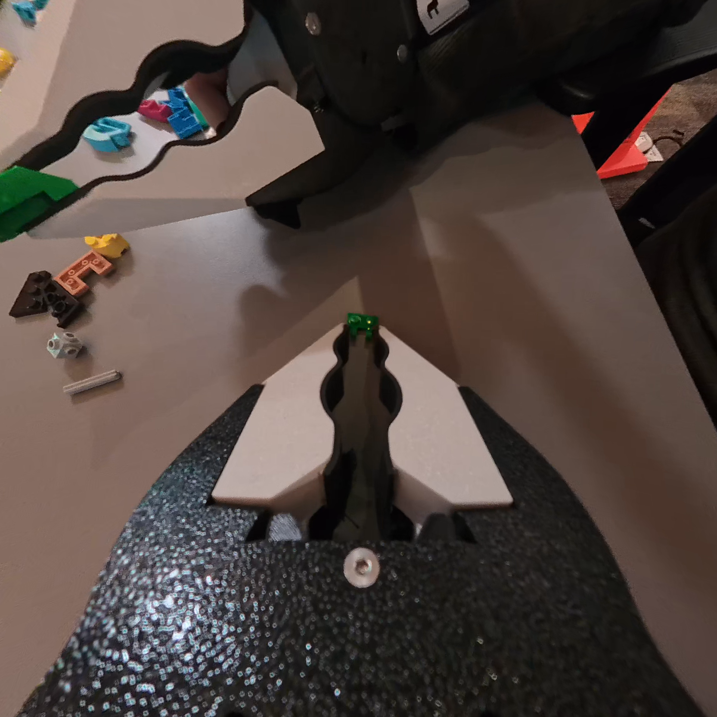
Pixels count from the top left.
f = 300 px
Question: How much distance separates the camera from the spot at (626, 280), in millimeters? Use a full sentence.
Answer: The z-distance from the camera to the spot at (626, 280) is 170 mm.

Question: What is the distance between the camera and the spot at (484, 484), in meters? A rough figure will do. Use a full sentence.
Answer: From where the picture was taken, the spot at (484, 484) is about 0.07 m away.

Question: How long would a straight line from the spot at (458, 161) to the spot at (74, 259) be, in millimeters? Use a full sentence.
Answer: Taking depth into account, the spot at (458, 161) and the spot at (74, 259) are 239 mm apart.

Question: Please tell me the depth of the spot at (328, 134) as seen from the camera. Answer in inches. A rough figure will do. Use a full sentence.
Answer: The estimated depth of the spot at (328, 134) from the camera is 5 in.

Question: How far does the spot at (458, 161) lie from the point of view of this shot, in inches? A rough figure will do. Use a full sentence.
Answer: The camera is separated from the spot at (458, 161) by 8 in.

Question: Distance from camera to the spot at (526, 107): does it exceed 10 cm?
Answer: yes

